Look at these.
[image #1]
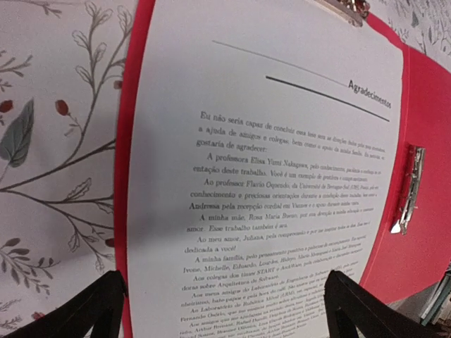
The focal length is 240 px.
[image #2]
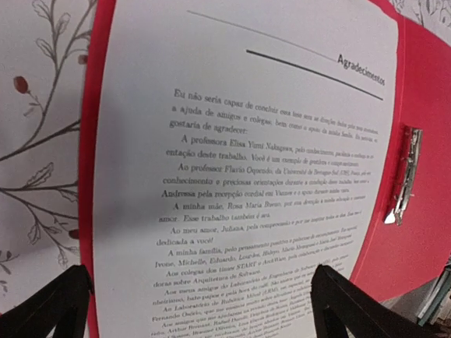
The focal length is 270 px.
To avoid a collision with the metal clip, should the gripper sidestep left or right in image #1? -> left
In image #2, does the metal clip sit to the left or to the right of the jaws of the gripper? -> right
